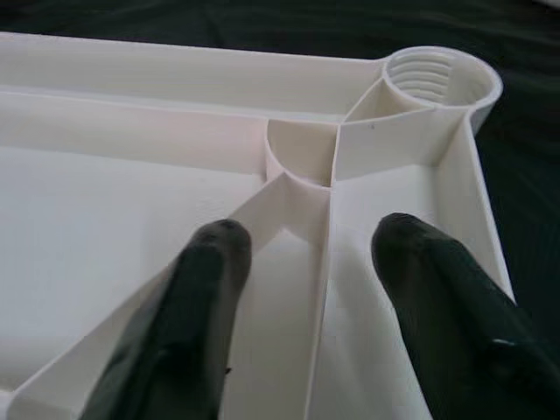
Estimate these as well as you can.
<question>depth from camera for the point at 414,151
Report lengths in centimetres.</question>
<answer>It's roughly 16.2 cm from the lens.</answer>
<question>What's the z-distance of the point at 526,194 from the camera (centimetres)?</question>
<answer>Its depth is about 17.1 cm.</answer>
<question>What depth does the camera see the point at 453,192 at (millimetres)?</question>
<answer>Somewhere near 151 mm.</answer>
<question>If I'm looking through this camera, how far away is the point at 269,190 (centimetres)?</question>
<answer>Somewhere near 13.6 cm.</answer>
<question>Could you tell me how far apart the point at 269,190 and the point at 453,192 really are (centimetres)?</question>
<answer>The distance is about 7.8 cm.</answer>
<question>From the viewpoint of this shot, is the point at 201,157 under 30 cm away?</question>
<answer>yes</answer>
